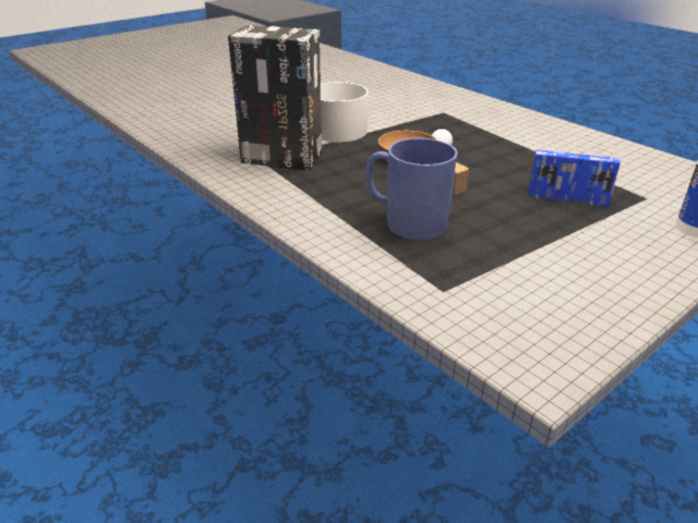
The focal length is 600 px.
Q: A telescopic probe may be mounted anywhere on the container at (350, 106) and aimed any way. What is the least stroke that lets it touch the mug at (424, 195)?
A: 26.6 cm
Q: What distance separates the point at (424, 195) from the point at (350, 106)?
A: 37.3 cm
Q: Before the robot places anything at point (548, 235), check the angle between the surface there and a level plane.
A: 0 degrees
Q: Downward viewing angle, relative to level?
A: 34 degrees
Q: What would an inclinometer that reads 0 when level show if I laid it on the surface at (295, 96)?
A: 90 degrees
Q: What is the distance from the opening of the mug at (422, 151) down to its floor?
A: 11.0 cm
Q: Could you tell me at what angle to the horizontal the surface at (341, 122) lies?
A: 90 degrees
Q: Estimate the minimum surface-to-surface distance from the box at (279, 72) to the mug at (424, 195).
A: 16.3 cm
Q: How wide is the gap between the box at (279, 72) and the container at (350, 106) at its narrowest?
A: 5.9 cm
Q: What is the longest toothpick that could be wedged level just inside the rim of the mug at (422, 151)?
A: 8.8 cm
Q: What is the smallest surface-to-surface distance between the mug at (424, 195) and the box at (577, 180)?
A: 15.8 cm
